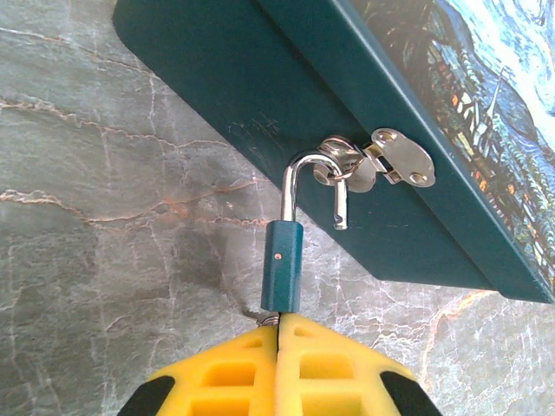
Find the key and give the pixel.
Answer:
(267, 321)

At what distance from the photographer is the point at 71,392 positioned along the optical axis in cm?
9.8

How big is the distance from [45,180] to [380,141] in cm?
9.5

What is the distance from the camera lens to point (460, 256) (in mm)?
117

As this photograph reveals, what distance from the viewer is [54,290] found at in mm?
98

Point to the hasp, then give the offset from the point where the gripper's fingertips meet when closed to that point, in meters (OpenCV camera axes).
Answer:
[395,159], offset (0.030, -0.047, -0.007)

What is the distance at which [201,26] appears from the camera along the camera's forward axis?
8.8 centimetres

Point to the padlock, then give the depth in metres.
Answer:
(284,264), 0.091 metres

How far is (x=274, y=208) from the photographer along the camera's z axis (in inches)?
5.63

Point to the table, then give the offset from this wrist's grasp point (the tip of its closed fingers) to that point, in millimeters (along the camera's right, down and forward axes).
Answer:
(88, 217), offset (-58, -32, 11)

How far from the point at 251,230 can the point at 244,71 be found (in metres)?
0.063

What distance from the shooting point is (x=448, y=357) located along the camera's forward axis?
0.667ft

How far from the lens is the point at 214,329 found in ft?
0.405

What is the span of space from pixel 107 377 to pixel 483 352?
232 millimetres

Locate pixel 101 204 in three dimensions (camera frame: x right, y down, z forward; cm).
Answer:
(-5.4, -0.1, 10.7)

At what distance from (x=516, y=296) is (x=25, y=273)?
0.509ft

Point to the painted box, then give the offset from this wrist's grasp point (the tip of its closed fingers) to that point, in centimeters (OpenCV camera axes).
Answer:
(261, 70), offset (-0.4, -7.1, -0.4)

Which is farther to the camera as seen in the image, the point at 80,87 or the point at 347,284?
the point at 347,284

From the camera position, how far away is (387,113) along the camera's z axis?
0.257 ft

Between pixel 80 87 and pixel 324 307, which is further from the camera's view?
pixel 324 307

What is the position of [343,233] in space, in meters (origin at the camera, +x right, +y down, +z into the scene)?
(0.031, 0.011, 0.149)

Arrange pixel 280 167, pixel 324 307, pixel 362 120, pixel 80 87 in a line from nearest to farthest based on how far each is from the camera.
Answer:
pixel 362 120 < pixel 80 87 < pixel 280 167 < pixel 324 307
